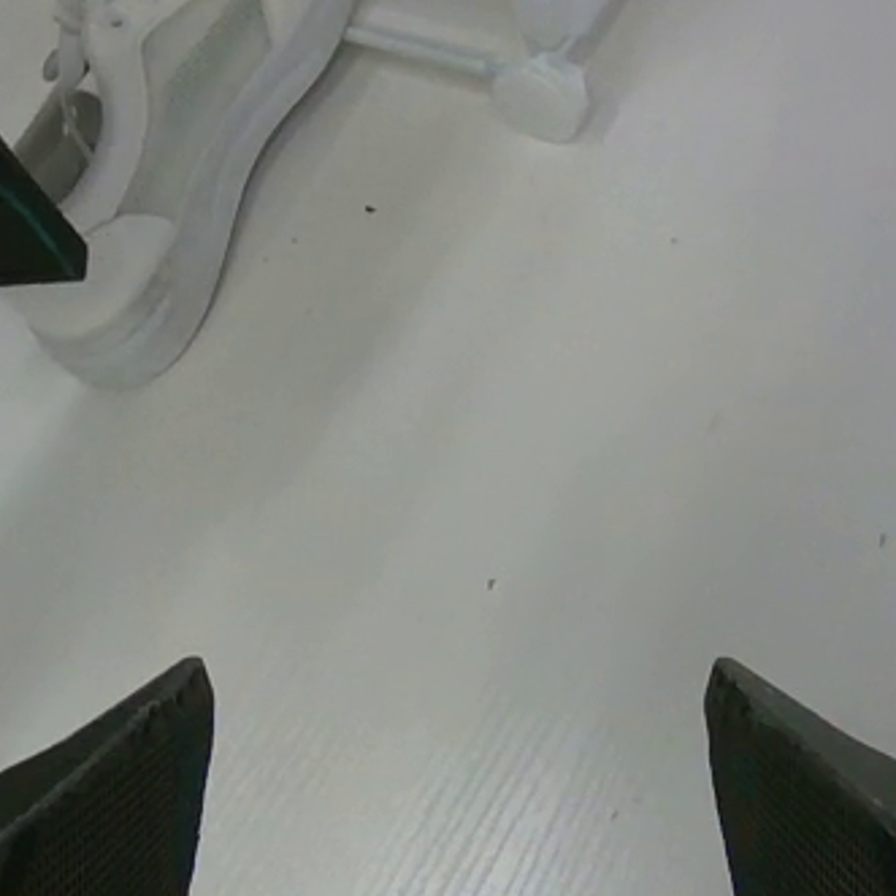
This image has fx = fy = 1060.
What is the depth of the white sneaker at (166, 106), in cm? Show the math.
Physical size ≈ 8.1 cm
Edge pixels: (57, 53), (258, 152)
Size in the image = √((258 − 57)² + (152 − 53)²) = 224 px
Depth = focal length × physical size ÷ size in the image = 1060 × 8.1 ÷ 224 = 38.3 cm
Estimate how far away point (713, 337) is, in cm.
35.2
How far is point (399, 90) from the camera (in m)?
0.440
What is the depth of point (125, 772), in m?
0.112
